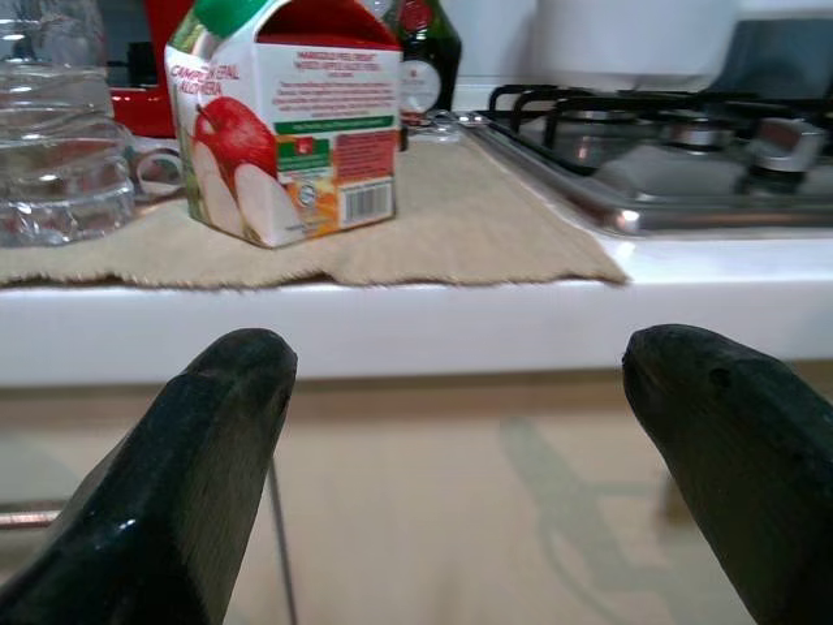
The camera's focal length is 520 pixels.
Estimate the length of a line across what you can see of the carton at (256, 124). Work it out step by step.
True size ≈ 8.9 cm
Endpoints: (175, 124), (400, 124)
Apparent size = 400 − 175 = 225 px
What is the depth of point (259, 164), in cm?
18.4
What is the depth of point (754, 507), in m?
0.067
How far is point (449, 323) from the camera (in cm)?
17.9
